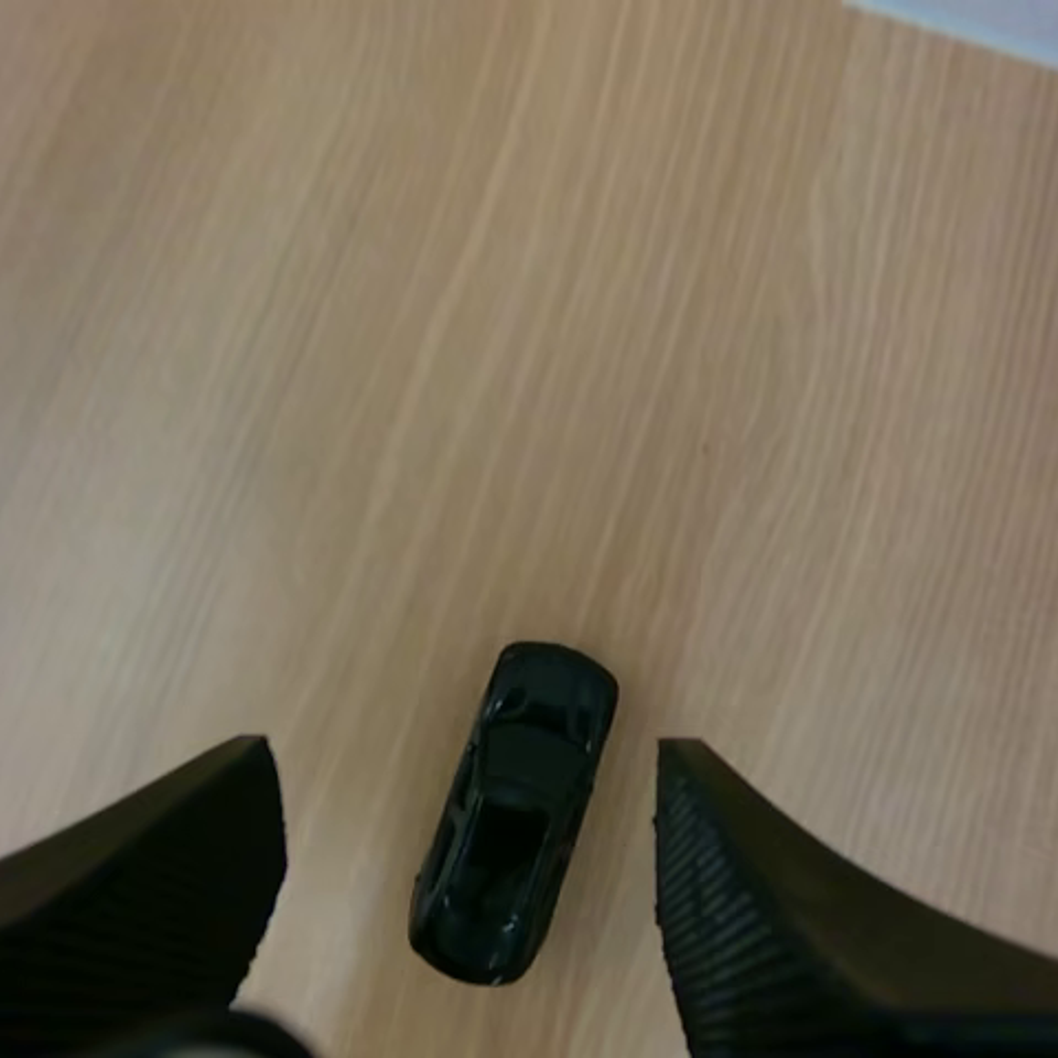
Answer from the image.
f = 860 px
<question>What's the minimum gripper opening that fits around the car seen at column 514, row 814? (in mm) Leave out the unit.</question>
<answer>26</answer>
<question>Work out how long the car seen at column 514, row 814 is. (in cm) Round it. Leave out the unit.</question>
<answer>7</answer>
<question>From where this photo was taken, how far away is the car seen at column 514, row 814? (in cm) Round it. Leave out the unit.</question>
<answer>17</answer>
